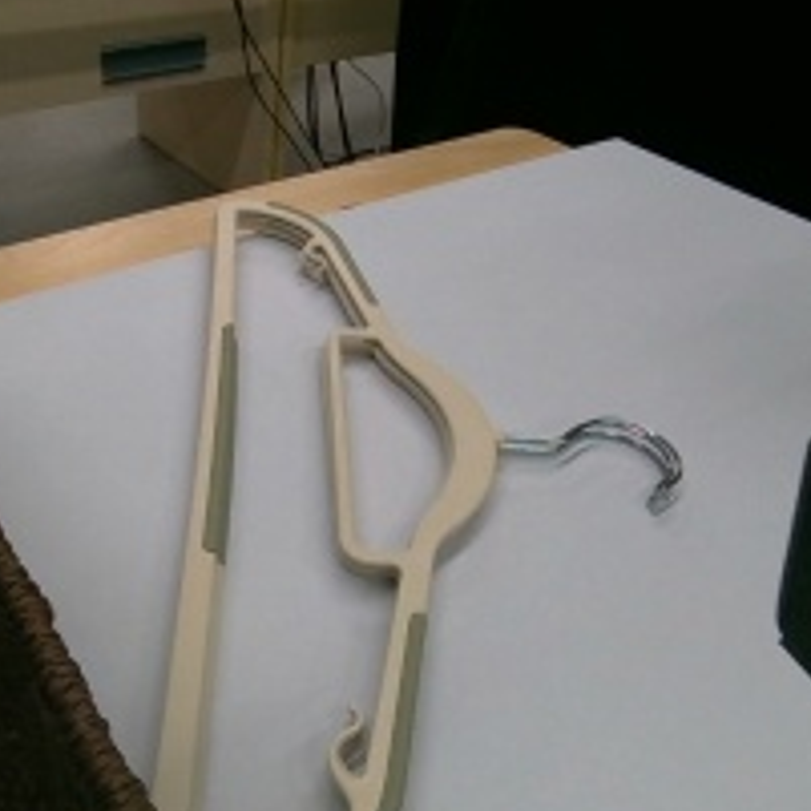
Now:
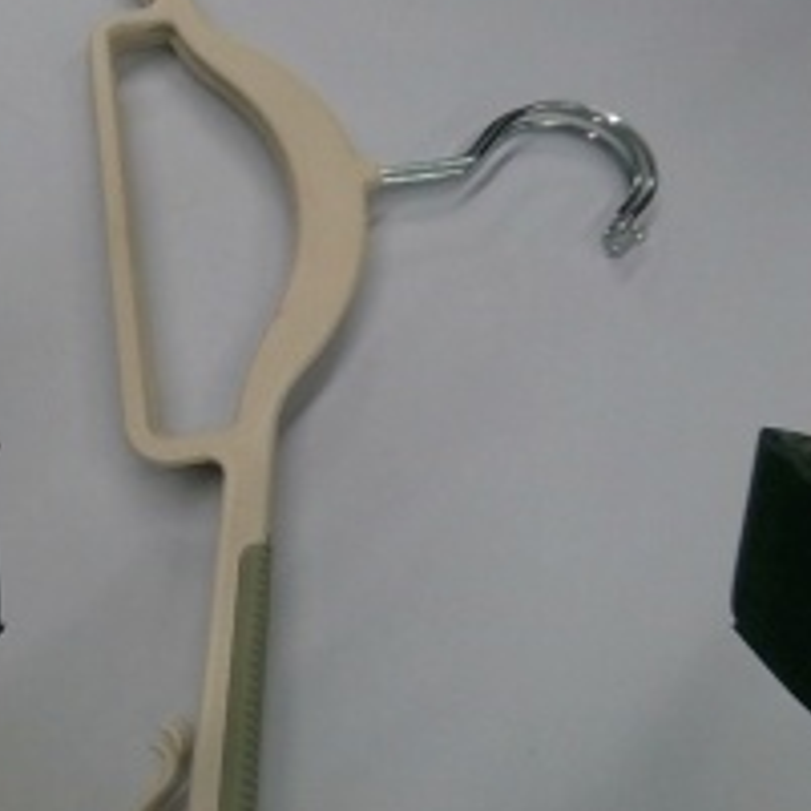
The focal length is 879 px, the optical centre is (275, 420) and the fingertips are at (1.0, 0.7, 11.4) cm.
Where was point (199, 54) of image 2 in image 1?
[395, 358]
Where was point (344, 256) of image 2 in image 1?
[482, 474]
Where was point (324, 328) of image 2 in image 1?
[467, 511]
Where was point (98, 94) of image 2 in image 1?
[332, 370]
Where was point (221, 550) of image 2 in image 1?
[396, 617]
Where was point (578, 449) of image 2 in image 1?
[630, 613]
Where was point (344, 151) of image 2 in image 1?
[483, 422]
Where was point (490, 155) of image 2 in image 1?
[572, 445]
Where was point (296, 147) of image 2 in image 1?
[453, 415]
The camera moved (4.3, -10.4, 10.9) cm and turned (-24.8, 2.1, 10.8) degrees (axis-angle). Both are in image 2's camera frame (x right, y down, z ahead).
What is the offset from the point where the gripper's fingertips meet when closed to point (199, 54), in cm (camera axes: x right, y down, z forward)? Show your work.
Match in image 1: (395, 358)
Lens distortion: small
With the camera's turn undone = (395, 358) rotated by (24.8, -2.1, -10.8) degrees = (322, -83)
Shift in y = -83 − 54 = -137 px
Pixels from centre = -83 − 420 = -503 px
Depth = (focal length × move down − pixels from centre × move ahead) ÷ shift = (879 × (-10.4) − (-503) × 10.9) ÷ (-137) = (-9141.6 − (-5482.7)) ÷ (-137) = -3658.9 ÷ (-137) = 26.7 cm
Right of the camera = (x − centre x) × depth ÷ focal length = (199 − 275) × 26.7 ÷ 879 = -2.3 cm
Down from the camera = (y − centre y) × depth ÷ focal length = (54 − 420) × 26.7 ÷ 879 = -11.1 cm
Offset = (right, down, depth) − fingertips = (-2.3, -11.1, 26.7) − (1.0, 0.7, 11.4) = (-3.3, -11.8, 15.3) cm
Between the fingers? no
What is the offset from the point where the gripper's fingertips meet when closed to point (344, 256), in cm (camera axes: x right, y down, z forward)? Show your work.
Match in image 1: (482, 474)
Lens distortion: small
With the camera's turn undone = (482, 474) rotated by (24.8, -2.1, -10.8) degrees = (432, 40)
Shift in y = 40 − 256 = -216 px
Pixels from centre = 40 − 420 = -380 px
Depth = (focal length × move down − pixels from centre × move ahead) ÷ shift = (879 × (-10.4) − (-380) × 10.9) ÷ (-216) = (-9141.6 − (-4142)) ÷ (-216) = -4999.6 ÷ (-216) = 23.1 cm
Right of the camera = (x − centre x) × depth ÷ focal length = (344 − 275) × 23.1 ÷ 879 = 1.8 cm
Down from the camera = (y − centre y) × depth ÷ focal length = (256 − 420) × 23.1 ÷ 879 = -4.3 cm
Offset = (right, down, depth) − fingertips = (1.8, -4.3, 23.1) − (1.0, 0.7, 11.4) = (0.8, -5.0, 11.7) cm
Between the fingers? no
